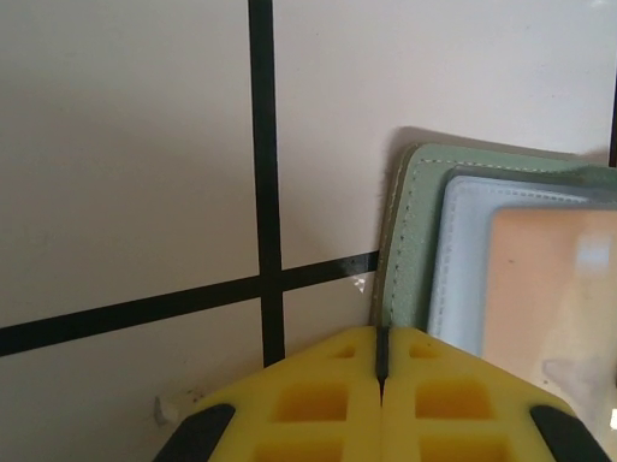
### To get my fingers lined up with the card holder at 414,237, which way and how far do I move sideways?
right 0.6 centimeters

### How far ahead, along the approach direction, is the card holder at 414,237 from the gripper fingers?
0.9 centimeters

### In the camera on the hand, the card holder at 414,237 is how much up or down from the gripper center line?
up 2.1 centimeters

